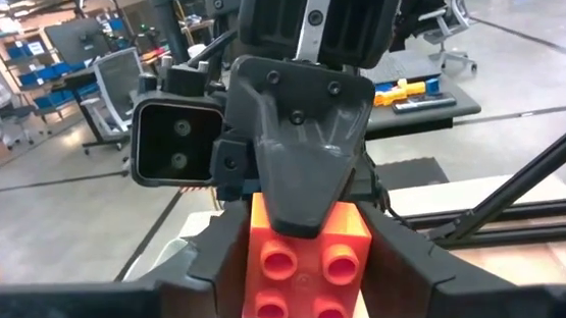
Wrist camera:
### What depth does the camera see point (517, 264) at? I need it in centimetres. Format: JSON
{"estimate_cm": 48.7}

### Compared with point (82, 0), is point (169, 20) closer to the camera? Format: JSON
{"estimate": true}

### I want to know how far point (89, 221) is from the camera. I need it in centimetres. Format: JSON
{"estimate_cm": 263.6}

### Could you check if point (321, 4) is closer to the camera than 6 centimeters? Format: JSON
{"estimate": false}

### What's the distance to point (0, 234) from the camera position? I need it in centimetres. Format: JSON
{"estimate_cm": 279.2}

### Along the viewing direction, how far away is point (366, 59)? I need it in centimetres. Format: JSON
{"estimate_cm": 14.7}

### Distance between point (366, 59) and point (82, 0) please
I need it in centimetres. Format: JSON
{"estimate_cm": 582.9}

